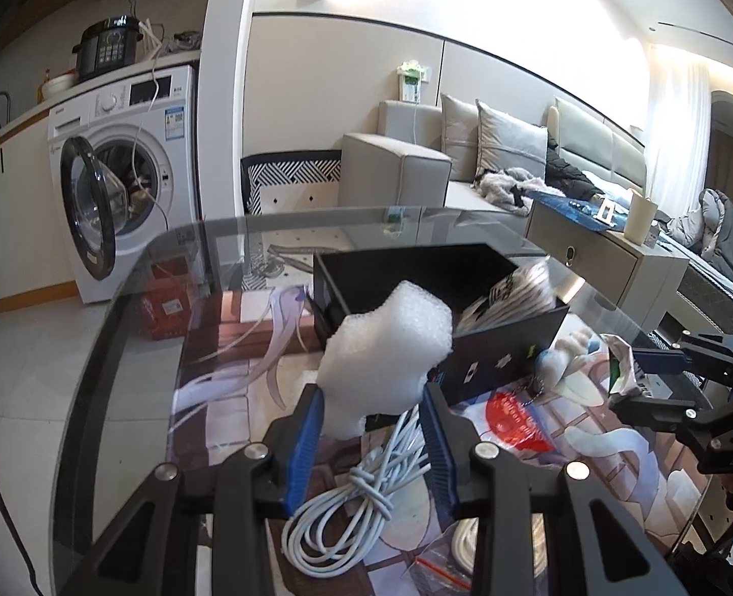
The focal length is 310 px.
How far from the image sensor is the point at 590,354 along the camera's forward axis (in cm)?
27.4

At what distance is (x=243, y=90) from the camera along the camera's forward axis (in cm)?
117.8

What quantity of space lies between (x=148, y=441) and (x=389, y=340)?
19.1 centimetres

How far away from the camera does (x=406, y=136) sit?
1.425m

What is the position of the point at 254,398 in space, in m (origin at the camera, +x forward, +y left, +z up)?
(0.207, 0.082, -0.072)

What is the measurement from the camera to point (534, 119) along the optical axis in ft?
5.381

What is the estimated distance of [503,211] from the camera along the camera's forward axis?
1092mm

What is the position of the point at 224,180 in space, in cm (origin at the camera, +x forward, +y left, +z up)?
(95.4, 49.5, 41.3)

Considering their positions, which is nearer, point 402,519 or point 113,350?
point 402,519

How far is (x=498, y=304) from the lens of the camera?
0.218 m

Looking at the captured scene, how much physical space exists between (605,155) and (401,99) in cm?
181.8

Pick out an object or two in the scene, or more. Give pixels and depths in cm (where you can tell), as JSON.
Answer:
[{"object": "white cable", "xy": [355, 502]}, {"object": "black box", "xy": [476, 350], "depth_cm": 18.5}]

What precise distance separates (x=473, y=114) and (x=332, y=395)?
159.7 centimetres

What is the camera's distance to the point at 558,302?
219 millimetres

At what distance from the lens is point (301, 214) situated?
55.2cm

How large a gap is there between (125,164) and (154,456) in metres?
1.061

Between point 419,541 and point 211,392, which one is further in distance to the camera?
point 211,392
